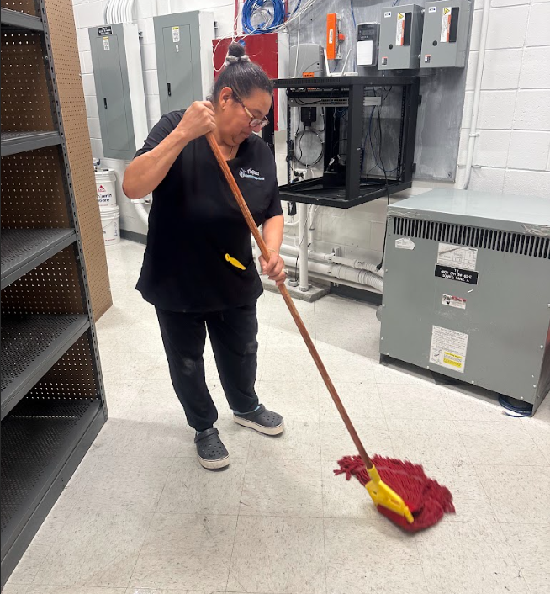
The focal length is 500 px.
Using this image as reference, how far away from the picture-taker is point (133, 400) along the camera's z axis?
2.32 meters

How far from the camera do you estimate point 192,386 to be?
181 cm

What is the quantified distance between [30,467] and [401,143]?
2.41 metres

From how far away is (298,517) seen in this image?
1.64 metres

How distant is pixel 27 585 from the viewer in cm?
143

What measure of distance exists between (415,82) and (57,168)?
1928 mm

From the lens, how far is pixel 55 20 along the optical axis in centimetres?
273

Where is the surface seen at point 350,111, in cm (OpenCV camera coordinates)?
(36, -88, 235)

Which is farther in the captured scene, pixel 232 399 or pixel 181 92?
pixel 181 92

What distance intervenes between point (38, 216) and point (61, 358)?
602mm

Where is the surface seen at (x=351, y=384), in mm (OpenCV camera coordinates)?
(371, 424, 2400)

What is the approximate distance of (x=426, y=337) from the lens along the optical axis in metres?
2.34

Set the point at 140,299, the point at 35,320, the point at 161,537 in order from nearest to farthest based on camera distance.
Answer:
the point at 161,537 < the point at 35,320 < the point at 140,299

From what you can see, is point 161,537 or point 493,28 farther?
point 493,28

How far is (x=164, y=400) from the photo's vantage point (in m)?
2.32

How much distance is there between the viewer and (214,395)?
92.1 inches

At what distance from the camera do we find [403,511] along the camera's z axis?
1.56 meters

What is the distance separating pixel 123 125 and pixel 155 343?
7.47ft

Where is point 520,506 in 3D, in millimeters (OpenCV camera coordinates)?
(827, 703, 1673)

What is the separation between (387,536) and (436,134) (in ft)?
6.95

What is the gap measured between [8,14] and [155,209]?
662mm

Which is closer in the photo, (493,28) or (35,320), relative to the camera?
(35,320)

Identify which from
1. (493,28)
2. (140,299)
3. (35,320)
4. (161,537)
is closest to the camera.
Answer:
(161,537)
